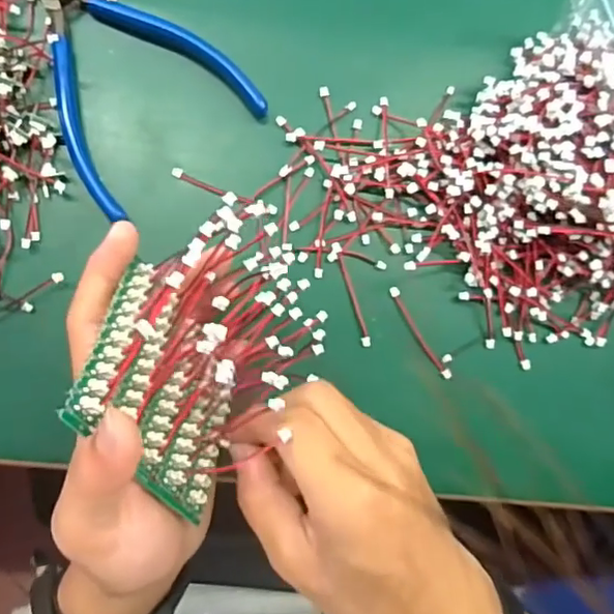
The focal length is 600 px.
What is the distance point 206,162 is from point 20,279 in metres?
0.116

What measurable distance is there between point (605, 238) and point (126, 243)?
23.7 centimetres

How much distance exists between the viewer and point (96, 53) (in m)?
0.318

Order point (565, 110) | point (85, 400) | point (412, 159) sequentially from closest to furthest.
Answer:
point (85, 400), point (565, 110), point (412, 159)

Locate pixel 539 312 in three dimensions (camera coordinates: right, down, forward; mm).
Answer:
(125, 3, 328)

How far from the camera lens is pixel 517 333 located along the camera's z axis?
336mm

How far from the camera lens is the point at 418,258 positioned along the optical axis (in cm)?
32.9

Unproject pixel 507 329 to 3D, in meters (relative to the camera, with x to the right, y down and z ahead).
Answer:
(0.109, 0.013, 0.333)

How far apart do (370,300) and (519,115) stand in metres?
0.117

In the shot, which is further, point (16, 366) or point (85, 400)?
point (16, 366)

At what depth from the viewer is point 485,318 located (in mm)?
337

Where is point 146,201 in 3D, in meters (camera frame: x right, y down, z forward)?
(-0.085, -0.055, 0.315)

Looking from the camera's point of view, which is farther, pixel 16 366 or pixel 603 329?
pixel 603 329

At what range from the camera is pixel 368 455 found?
0.240 m

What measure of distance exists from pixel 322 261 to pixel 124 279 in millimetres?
119

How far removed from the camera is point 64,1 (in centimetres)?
30.9

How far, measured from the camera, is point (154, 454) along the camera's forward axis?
0.748 ft

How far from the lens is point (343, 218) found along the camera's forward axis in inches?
12.86

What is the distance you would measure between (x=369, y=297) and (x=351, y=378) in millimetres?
45

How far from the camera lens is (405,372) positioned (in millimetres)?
330

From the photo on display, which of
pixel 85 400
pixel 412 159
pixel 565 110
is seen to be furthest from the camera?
pixel 412 159

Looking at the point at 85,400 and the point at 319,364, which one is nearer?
the point at 85,400

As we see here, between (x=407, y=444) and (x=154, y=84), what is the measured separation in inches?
8.84
